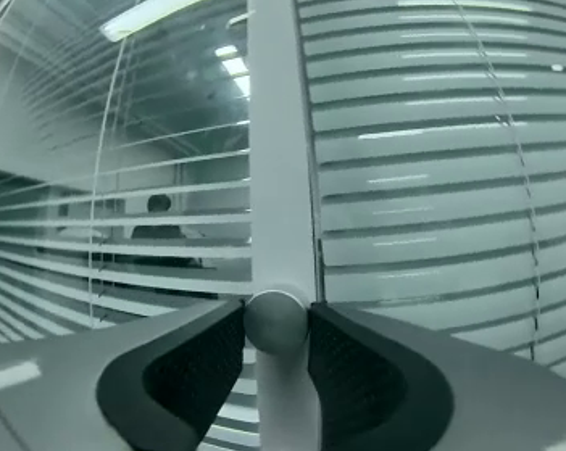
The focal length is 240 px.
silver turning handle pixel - (281, 406)
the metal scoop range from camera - no metal scoop in this image
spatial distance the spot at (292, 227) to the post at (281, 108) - 6.9 cm
